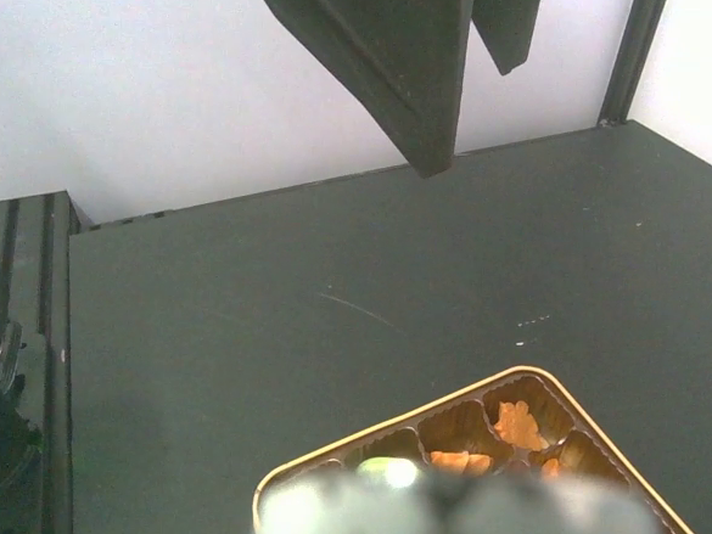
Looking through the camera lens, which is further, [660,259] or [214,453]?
[660,259]

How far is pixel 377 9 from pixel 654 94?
2.377 feet

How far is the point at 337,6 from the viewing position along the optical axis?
134 millimetres

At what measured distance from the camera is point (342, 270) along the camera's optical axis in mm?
466

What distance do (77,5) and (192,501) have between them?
16.36 inches

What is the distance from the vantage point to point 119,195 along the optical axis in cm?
58.4

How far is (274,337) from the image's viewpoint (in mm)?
407

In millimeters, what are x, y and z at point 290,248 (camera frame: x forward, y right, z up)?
(490, -58, 16)

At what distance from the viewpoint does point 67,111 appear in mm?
519

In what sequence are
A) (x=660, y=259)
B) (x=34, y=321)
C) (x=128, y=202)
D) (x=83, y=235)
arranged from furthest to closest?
(x=128, y=202) → (x=83, y=235) → (x=660, y=259) → (x=34, y=321)

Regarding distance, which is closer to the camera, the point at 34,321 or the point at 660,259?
the point at 34,321

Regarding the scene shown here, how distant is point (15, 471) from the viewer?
30.9 cm

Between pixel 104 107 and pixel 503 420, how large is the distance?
463mm

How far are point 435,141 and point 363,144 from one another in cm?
50.5

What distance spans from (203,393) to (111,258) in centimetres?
18.2

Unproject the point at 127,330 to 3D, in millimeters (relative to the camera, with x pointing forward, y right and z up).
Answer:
(416, -171, -48)

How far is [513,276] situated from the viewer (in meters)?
0.457

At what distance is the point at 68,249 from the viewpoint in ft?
1.616

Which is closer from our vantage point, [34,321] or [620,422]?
[620,422]

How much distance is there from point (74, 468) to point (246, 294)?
0.170 metres

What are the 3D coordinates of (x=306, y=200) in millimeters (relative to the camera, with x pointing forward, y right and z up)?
(553, -50, 69)

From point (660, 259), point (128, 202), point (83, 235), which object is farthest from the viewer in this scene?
point (128, 202)

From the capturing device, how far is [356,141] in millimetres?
645
